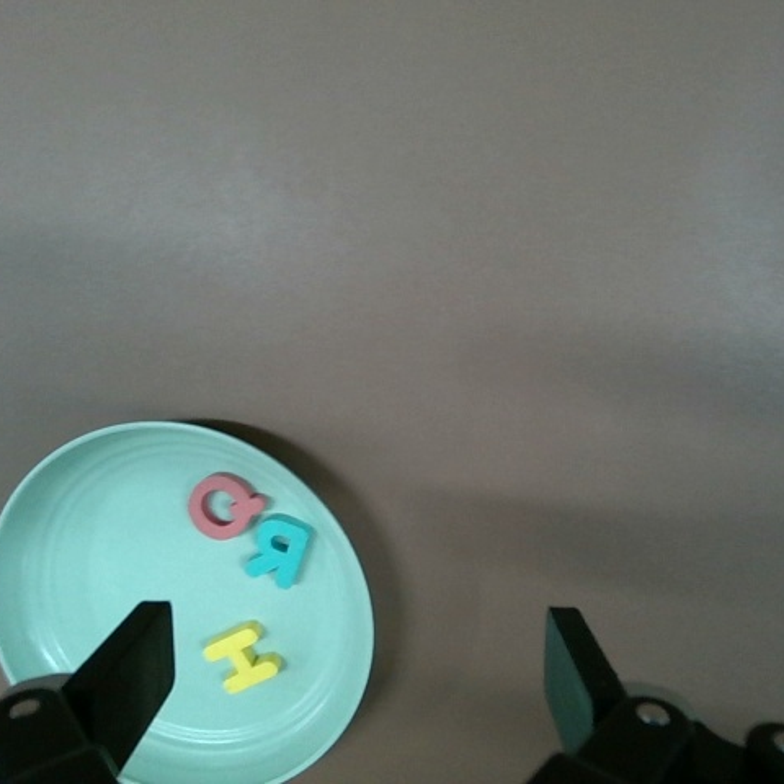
### From the tips of the fingers, how far is it to the mint green plate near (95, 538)? I need it in centimetres.
22.3

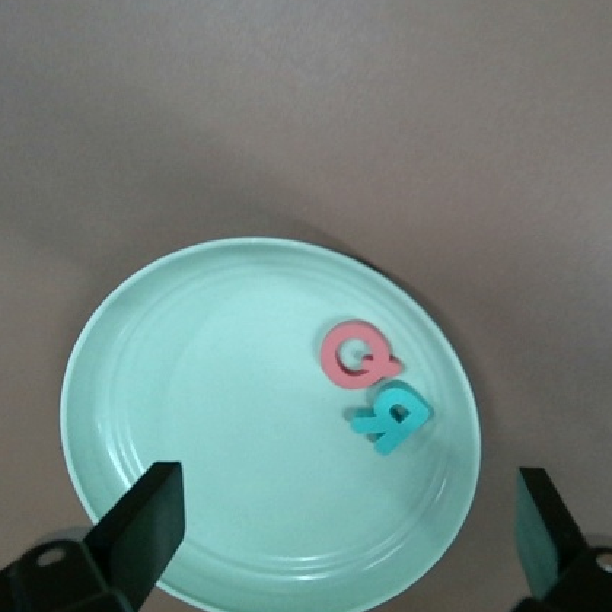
### From the tips of the fingers, how far is it to the mint green plate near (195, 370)? I need it in centimetres.
14.5

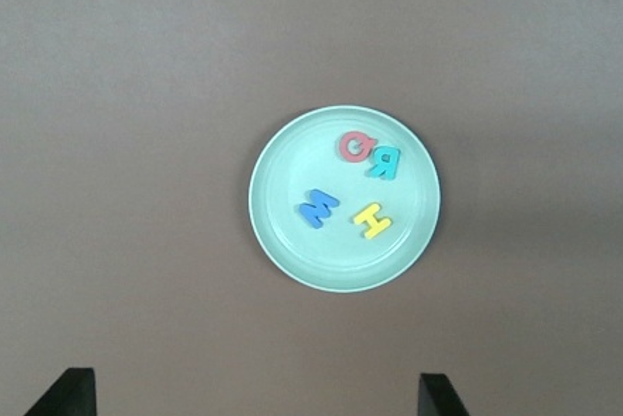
### From the tips of the fingers, how far is it to the mint green plate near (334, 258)? I need it in centimetres.
44.5

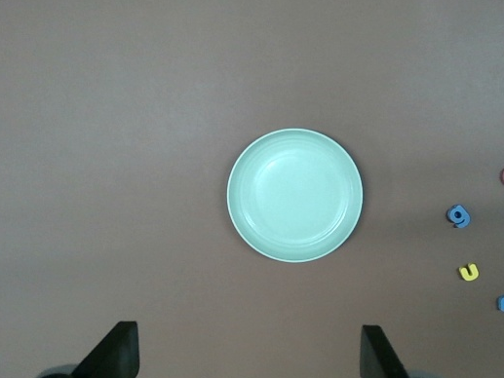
### From the tips of the fingers, how far is it to the mint green plate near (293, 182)? I need it in centimetres.
42.0

